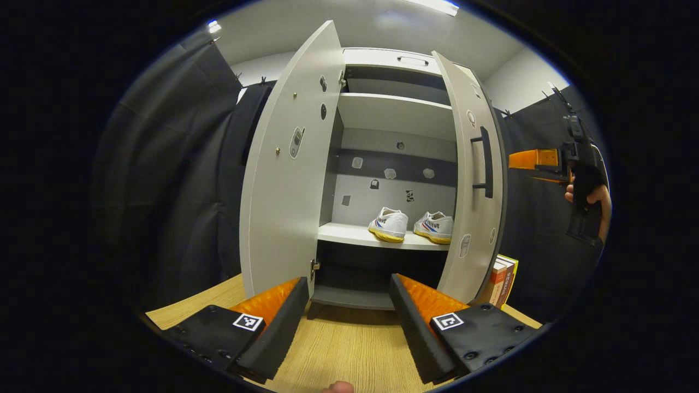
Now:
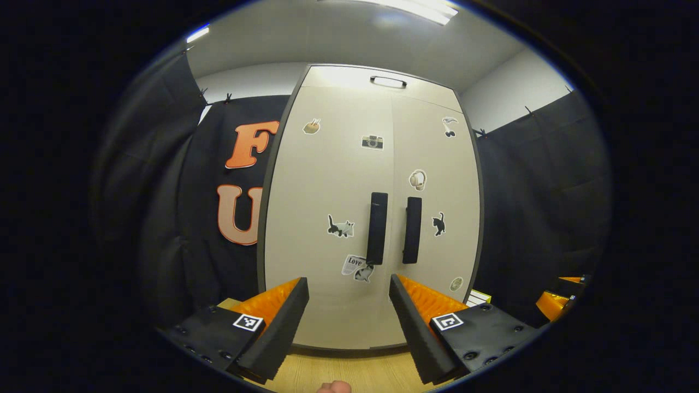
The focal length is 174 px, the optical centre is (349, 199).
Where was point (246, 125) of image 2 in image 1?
hidden
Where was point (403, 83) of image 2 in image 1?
[426, 62]
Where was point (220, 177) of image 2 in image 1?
hidden
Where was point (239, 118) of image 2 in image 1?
hidden
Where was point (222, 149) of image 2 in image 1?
hidden
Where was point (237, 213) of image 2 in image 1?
hidden
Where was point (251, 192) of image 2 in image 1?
hidden
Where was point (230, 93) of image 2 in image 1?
[264, 76]
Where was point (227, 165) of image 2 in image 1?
hidden
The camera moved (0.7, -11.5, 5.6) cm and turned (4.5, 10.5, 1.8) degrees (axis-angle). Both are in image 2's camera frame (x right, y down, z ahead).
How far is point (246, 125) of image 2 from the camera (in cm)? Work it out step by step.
In image 1: hidden, so can't triangulate
Depth by eye ≈ 80.7 cm
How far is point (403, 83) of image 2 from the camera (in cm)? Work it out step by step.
In image 1: (426, 62)
Lens distortion: too large to triangulate
Depth by eye ≈ 42.9 cm
